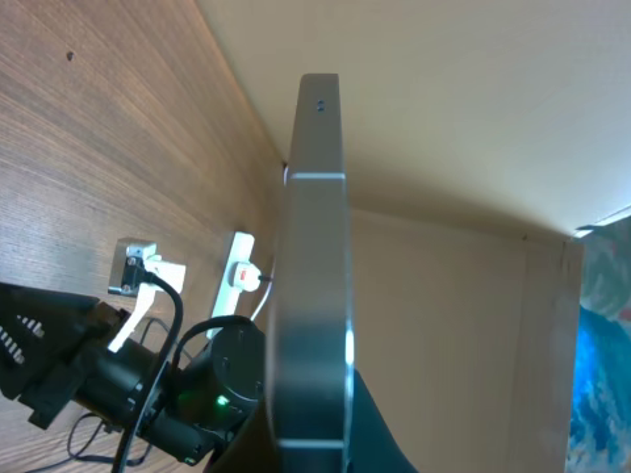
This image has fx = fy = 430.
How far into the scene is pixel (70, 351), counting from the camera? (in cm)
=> About 28.3 cm
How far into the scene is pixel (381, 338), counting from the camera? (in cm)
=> About 111.3 cm
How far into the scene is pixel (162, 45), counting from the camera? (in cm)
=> About 47.4 cm
